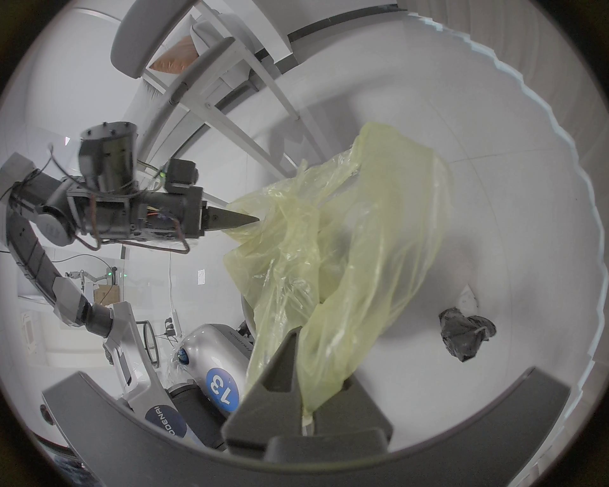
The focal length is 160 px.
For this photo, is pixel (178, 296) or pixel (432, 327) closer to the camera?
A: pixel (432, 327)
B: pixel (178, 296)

A

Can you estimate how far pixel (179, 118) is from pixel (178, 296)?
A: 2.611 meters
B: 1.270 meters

B

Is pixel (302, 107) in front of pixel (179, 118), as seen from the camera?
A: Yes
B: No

A

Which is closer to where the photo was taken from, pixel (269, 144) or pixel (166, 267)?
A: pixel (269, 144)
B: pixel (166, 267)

A

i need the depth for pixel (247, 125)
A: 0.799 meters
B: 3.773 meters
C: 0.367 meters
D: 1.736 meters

A

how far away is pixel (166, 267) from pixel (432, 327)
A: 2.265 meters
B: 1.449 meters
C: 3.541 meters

B

